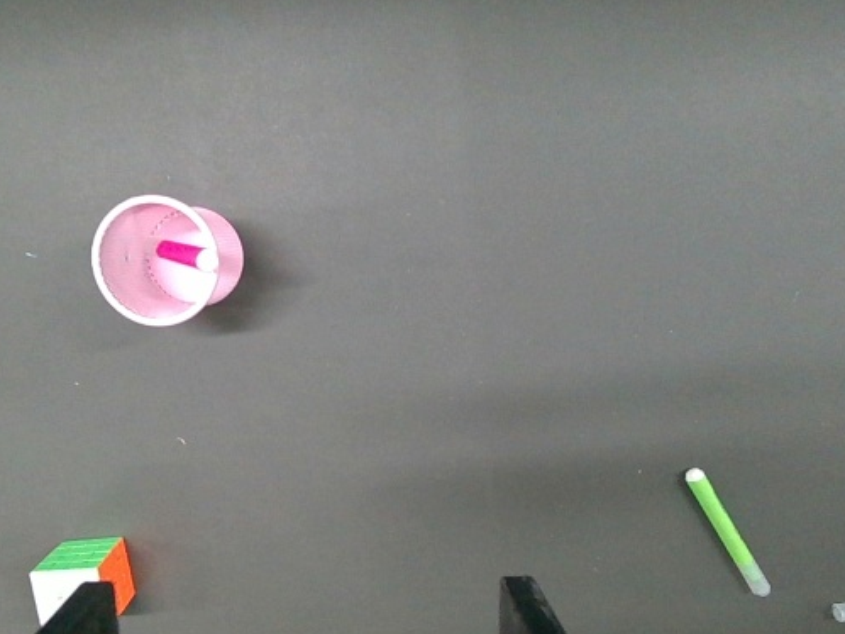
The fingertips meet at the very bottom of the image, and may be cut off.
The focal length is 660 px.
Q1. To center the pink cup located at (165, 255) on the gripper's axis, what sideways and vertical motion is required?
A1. Go 13.7cm left and 12.4cm up.

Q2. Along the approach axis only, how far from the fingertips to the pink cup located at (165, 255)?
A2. About 36.3cm, forward only.

